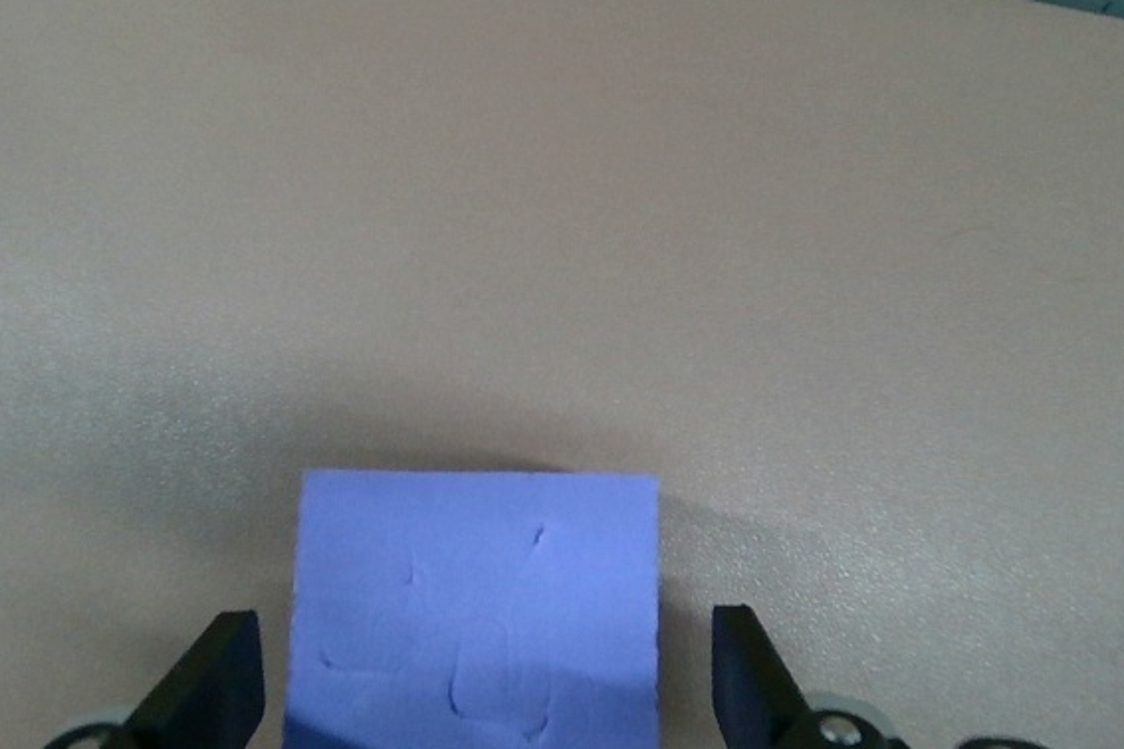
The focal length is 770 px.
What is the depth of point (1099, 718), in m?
0.172
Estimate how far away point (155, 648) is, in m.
0.186
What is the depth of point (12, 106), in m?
0.221
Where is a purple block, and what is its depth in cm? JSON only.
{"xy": [476, 637], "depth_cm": 12.6}
